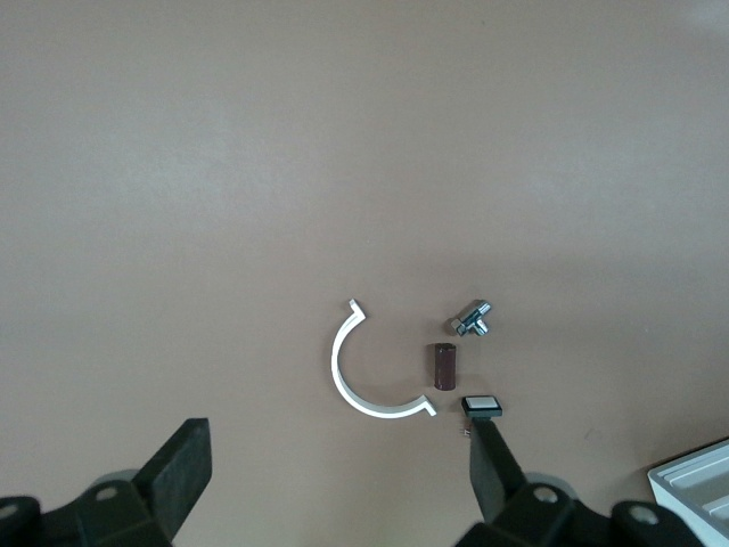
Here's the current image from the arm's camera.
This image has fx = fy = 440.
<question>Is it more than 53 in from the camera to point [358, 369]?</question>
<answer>No</answer>
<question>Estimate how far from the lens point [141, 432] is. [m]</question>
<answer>About 0.630 m</answer>
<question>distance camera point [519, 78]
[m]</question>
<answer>About 0.581 m</answer>
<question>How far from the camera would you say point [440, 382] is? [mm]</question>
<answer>About 621 mm</answer>
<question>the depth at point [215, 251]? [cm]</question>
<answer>About 59.7 cm</answer>
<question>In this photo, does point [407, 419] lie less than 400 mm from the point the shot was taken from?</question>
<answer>No</answer>
